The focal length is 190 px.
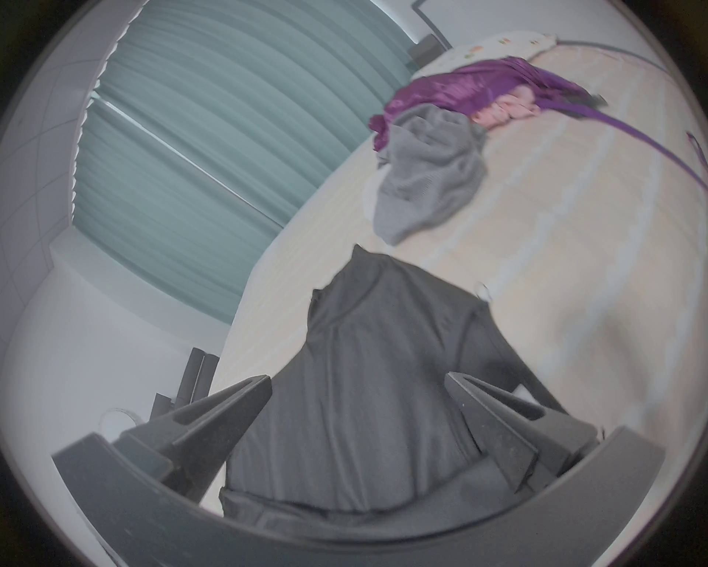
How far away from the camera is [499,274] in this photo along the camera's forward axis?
149 millimetres

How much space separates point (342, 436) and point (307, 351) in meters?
0.14

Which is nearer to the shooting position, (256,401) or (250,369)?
(256,401)

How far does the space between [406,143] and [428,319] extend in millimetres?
215

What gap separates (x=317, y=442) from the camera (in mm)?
187

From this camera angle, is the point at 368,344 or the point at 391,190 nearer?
the point at 368,344

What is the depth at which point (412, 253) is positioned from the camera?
0.24 m

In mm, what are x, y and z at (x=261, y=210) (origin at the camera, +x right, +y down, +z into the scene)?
(-727, -582, 1377)

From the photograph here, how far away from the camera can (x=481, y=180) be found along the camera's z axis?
0.20 m

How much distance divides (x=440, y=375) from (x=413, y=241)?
17.2 cm

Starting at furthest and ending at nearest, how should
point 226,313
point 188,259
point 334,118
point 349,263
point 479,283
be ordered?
1. point 226,313
2. point 188,259
3. point 334,118
4. point 349,263
5. point 479,283

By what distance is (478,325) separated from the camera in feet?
0.47

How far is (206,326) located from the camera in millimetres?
2091

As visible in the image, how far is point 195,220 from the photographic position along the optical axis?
52.87 inches

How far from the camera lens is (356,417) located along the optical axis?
17.5 centimetres

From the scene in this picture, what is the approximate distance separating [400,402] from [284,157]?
1.50 meters

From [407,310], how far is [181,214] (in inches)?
78.95

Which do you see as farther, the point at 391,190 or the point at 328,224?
the point at 328,224

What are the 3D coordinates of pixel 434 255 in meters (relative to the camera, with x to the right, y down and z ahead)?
(0.096, -0.033, 0.215)

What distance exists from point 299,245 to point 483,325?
617 mm

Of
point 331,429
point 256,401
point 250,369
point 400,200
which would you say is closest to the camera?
point 256,401

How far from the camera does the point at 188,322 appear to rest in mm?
1913

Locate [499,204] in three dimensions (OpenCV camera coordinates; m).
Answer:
(0.167, -0.090, 0.177)
